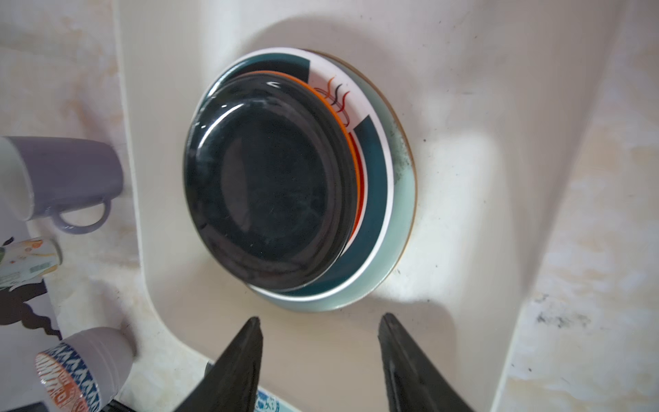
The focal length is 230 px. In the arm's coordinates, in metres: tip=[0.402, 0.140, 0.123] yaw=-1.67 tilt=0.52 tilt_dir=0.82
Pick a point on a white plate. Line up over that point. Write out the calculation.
White plate: pixel (378, 172)
Where the gripper would land: (363, 256)
Offset right in the image ≈ 0.008 m
Offset up in the image ≈ 0.056 m
Image right, in the arm's axes = (cos(yaw), sin(yaw)) = (cos(-1.67), sin(-1.67)) = (-0.099, -0.995)
Image up, in the arm's axes = (-sin(yaw), cos(yaw)) = (0.995, -0.099)
Move = offset right × image right + offset up × image up = 0.008 × (-0.099, -0.995) + 0.056 × (0.995, -0.099) = (0.055, -0.014) m
Target = tip + move = (0.402, 0.140) + (0.055, -0.014) = (0.457, 0.126) m
Length of the move = √(0.055² + (-0.014)²) = 0.057 m
Already lined up (within 0.02 m)? 0.057 ≥ 0.02, so no
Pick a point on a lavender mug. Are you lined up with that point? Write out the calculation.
Lavender mug: pixel (67, 175)
Where the gripper would land: (363, 256)
Offset right in the image ≈ -0.338 m
Offset up in the image ≈ 0.044 m
Image right, in the arm's axes = (cos(yaw), sin(yaw)) = (cos(-1.67), sin(-1.67)) = (-0.099, -0.995)
Image up, in the arm's axes = (-sin(yaw), cos(yaw)) = (0.995, -0.099)
Move = offset right × image right + offset up × image up = -0.338 × (-0.099, -0.995) + 0.044 × (0.995, -0.099) = (0.077, 0.332) m
Target = tip + move = (0.402, 0.140) + (0.077, 0.332) = (0.479, 0.472) m
Length of the move = √(0.077² + 0.332²) = 0.341 m
Lined up (within 0.02 m)? 0.341 ≥ 0.02, so no
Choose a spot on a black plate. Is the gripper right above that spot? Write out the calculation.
Black plate: pixel (267, 186)
Where the gripper would land: (363, 256)
Offset right in the image ≈ -0.071 m
Offset up in the image ≈ 0.044 m
Image right, in the arm's axes = (cos(yaw), sin(yaw)) = (cos(-1.67), sin(-1.67)) = (-0.099, -0.995)
Image up, in the arm's axes = (-sin(yaw), cos(yaw)) = (0.995, -0.099)
Move = offset right × image right + offset up × image up = -0.071 × (-0.099, -0.995) + 0.044 × (0.995, -0.099) = (0.051, 0.066) m
Target = tip + move = (0.402, 0.140) + (0.051, 0.066) = (0.453, 0.206) m
Length of the move = √(0.051² + 0.066²) = 0.083 m
Lined up (within 0.02 m)? 0.083 ≥ 0.02, so no
